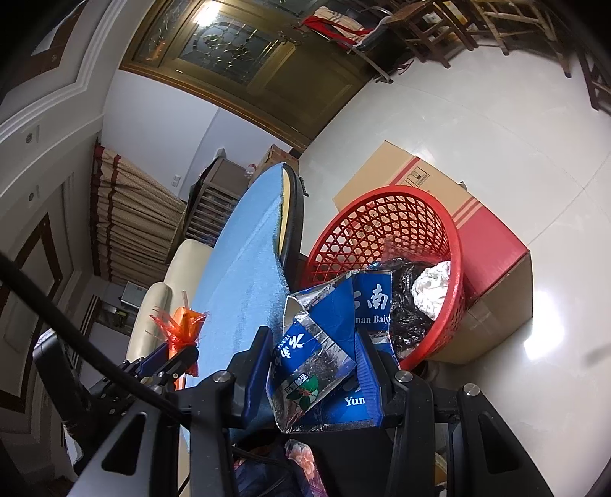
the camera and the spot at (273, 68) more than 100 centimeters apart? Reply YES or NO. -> YES
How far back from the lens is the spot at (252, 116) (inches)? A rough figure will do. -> It's about 86 inches away.
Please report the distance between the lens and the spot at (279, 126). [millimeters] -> About 2328 millimeters.
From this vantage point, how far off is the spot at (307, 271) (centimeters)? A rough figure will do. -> Looks like 36 centimeters.
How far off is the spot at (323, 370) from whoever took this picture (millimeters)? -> Estimated at 106 millimeters.
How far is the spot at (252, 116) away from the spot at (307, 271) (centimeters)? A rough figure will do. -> approx 258 centimeters
